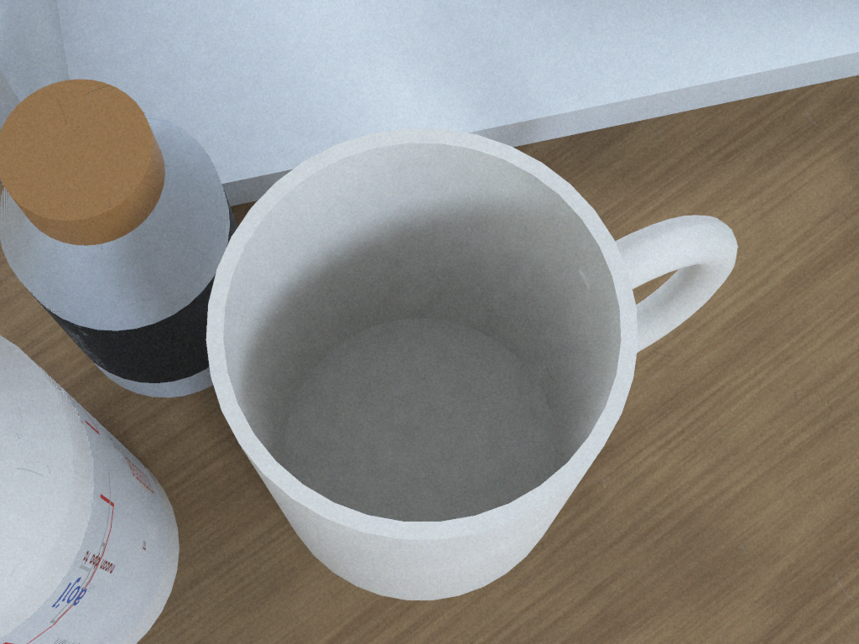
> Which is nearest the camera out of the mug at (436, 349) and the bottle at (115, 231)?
The bottle.
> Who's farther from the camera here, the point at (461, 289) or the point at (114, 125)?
The point at (461, 289).
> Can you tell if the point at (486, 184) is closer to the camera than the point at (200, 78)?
Yes.
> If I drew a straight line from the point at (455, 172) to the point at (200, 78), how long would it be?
12.5 centimeters.
